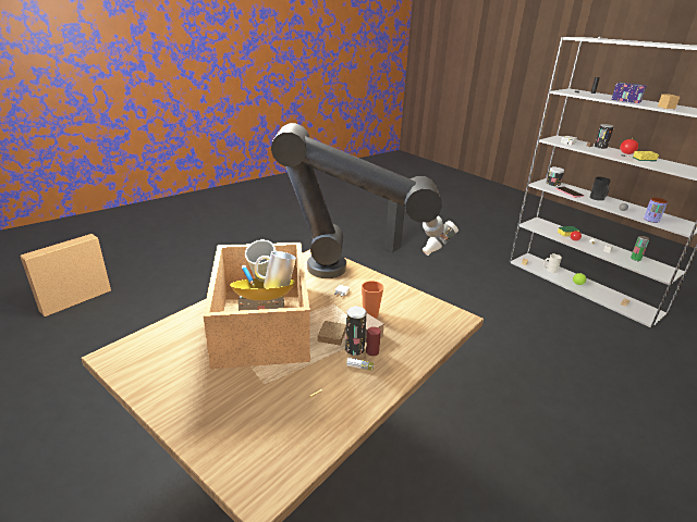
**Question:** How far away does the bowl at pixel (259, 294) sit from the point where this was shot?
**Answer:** 4.1 ft

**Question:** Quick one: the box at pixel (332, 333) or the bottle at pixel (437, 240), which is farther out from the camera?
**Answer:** the bottle

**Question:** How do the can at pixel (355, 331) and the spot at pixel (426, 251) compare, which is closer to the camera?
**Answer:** the can at pixel (355, 331)

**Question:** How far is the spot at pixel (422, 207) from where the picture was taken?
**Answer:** 4.5 ft

